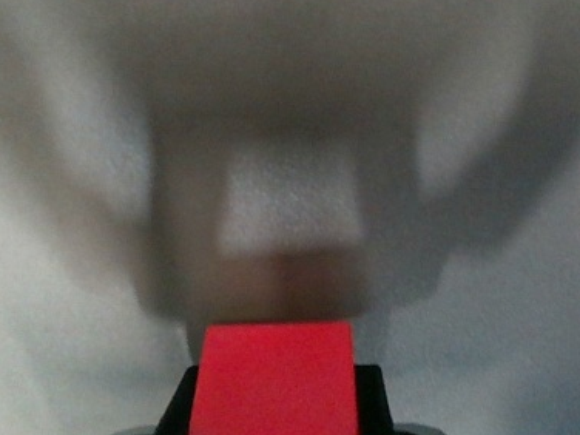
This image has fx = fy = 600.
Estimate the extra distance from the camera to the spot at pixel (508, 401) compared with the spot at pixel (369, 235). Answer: 0.044 m
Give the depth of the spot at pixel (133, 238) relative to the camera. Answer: 0.147 m
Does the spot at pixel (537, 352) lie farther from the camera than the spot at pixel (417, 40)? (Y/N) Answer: Y
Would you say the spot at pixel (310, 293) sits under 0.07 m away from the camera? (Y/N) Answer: N
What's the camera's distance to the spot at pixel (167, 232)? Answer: 0.146 m
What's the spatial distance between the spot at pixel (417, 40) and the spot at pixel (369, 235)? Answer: 0.051 m
